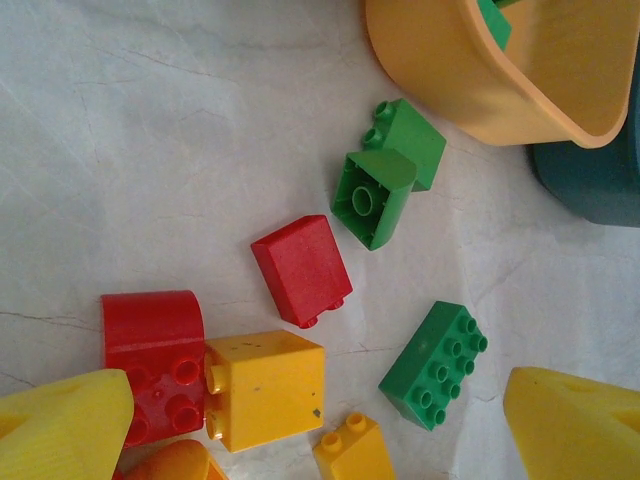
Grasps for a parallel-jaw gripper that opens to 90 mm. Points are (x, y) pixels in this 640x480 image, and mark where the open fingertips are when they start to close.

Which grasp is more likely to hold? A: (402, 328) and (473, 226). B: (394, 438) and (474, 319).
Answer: B

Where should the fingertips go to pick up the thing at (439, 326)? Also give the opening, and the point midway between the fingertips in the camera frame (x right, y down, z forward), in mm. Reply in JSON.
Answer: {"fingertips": [[380, 414], [451, 290]], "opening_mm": 82, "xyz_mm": [58, 60, 217]}

